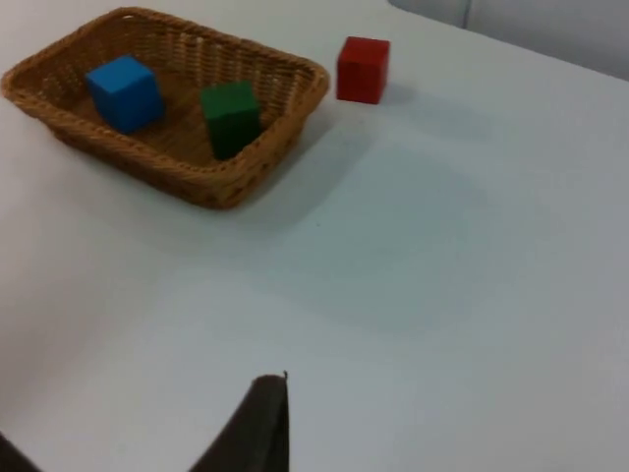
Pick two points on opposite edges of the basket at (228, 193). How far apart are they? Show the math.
Actual span ≈ 28.0 cm
Edges: (51, 44), (291, 150)
Span in the image = √((291 − 51)² + (150 − 44)²) = 262 px
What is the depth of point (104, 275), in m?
0.51
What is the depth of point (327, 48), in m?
0.73
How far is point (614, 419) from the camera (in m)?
0.41
